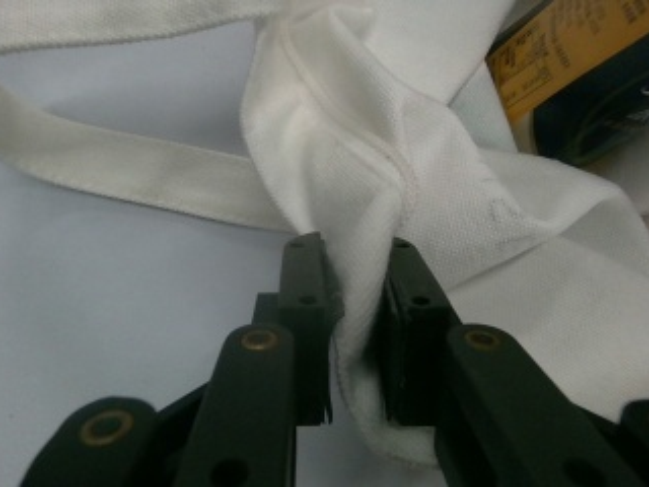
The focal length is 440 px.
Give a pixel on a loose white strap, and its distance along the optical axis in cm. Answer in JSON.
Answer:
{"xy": [108, 167], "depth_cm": 13.4}

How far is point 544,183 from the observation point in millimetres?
101

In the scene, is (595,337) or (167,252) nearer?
(595,337)

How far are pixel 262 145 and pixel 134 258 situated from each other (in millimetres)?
80

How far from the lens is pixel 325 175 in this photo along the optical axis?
0.10m

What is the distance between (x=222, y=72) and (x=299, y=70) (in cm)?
7.9

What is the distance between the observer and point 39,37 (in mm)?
83

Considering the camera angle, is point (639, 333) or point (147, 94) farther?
point (147, 94)

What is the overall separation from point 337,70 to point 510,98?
0.06 meters

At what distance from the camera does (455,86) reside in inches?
5.01

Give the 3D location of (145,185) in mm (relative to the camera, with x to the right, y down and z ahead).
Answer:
(-58, -18, 138)

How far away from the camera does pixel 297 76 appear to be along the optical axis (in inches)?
4.15

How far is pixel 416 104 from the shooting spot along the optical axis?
9.9cm

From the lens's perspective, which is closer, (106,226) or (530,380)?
(530,380)

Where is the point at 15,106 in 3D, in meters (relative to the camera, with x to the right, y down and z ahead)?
(-0.086, -0.038, 0.117)

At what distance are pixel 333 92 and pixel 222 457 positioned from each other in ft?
0.26

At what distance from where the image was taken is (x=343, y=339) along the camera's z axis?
0.281 ft

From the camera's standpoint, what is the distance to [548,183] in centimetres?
10.1
